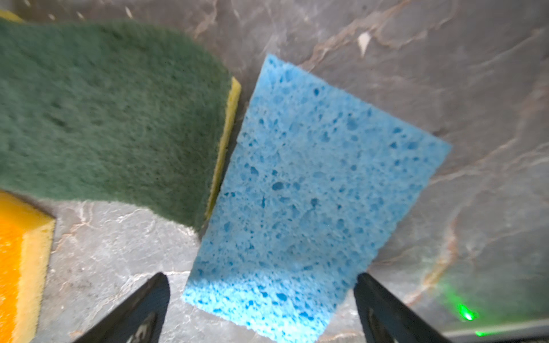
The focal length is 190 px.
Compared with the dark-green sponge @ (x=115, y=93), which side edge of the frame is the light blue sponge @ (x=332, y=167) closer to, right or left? right
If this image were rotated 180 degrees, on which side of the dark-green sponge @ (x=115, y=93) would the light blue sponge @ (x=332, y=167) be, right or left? left
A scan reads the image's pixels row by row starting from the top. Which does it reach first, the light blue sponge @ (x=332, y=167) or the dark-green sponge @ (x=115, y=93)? the dark-green sponge
